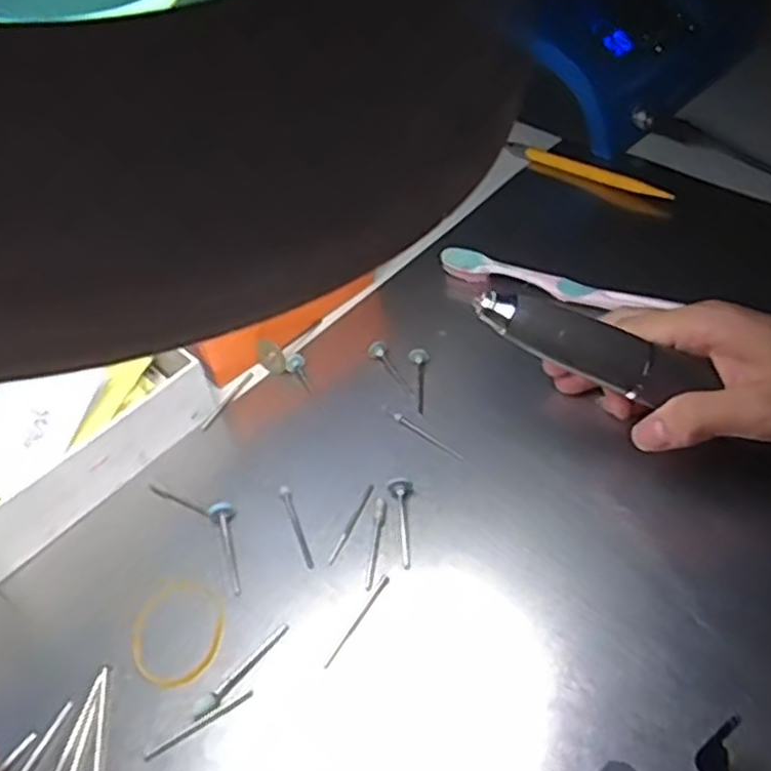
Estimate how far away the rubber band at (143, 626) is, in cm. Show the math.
Opposite edges: (178, 582), (178, 689)
True size parallel to the image plane ~ 4.5 cm
Apparent size = 689 - 582 = 107 px
Focal length ~ 780 px
Distance = focal length * true size / apparent size = 780 * 4.5 / 107 = 32.8 cm
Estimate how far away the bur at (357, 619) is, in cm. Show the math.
Opposite edges: (388, 575), (324, 670)
True size parallel to the image plane ~ 4.8 cm
Apparent size = sqrt((388 - 324)**2 + (670 - 575)**2) = 115 px
Distance = focal length * true size / apparent size = 780 * 4.8 / 115 = 32.6 cm
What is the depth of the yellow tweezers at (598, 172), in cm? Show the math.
Opposite edges: (507, 146), (674, 200)
True size parallel to the image plane ~ 12.5 cm
Apparent size = sqrt((674 - 507)**2 + (200 - 146)**2) = 176 px
Distance = focal length * true size / apparent size = 780 * 12.5 / 176 = 55.4 cm
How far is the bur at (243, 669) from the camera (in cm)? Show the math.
Opposite edges: (193, 718), (288, 630)
True size parallel to the image plane ~ 5.3 cm
Apparent size = sqrt((288 - 193)**2 + (718 - 630)**2) = 129 px
Distance = focal length * true size / apparent size = 780 * 5.3 / 129 = 32.0 cm
